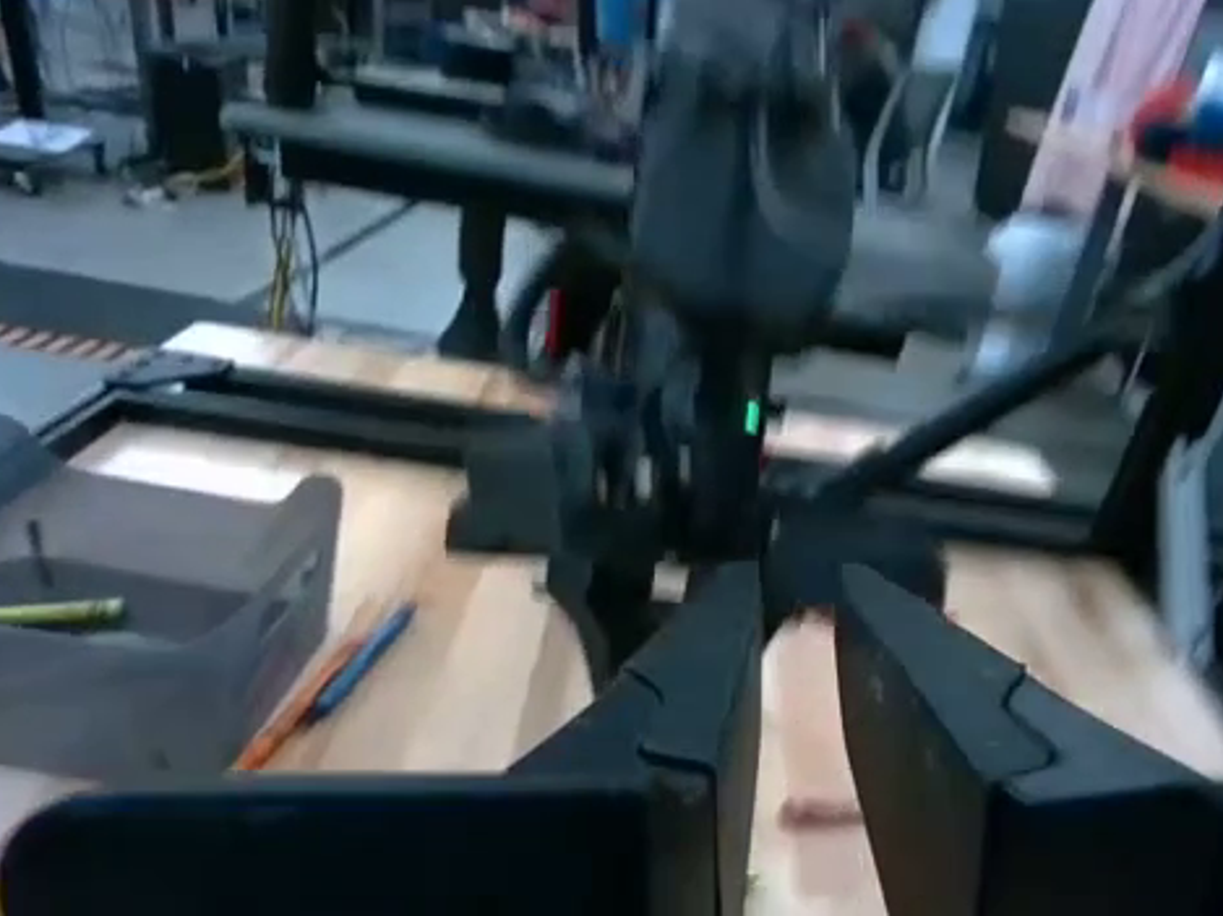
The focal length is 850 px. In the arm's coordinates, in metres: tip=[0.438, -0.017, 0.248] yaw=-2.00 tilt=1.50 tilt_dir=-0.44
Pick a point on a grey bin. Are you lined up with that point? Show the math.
Grey bin: at (129, 708)
Spot straight below the gripper: below the picture
Error right in the picture ~ -0.208 m
Error up in the picture ~ 0.159 m
Picture right, in the arm's axes = (cos(yaw), sin(yaw)) = (cos(-2.00), sin(-2.00)) = (-0.416, -0.909)
Picture up, in the arm's axes = (-sin(yaw), cos(yaw)) = (0.909, -0.416)
Move = error right * picture right + error up * picture up = -0.208 * (-0.416, -0.909) + 0.159 * (0.909, -0.416) = (0.231, 0.123) m
New position = tip + move = (0.438, -0.017) + (0.231, 0.123) = (0.669, 0.106) m
Distance to move = sqrt(0.231**2 + 0.123**2) = 0.262 m
Lined up (within 0.02 m)? 0.262 >= 0.02, so no
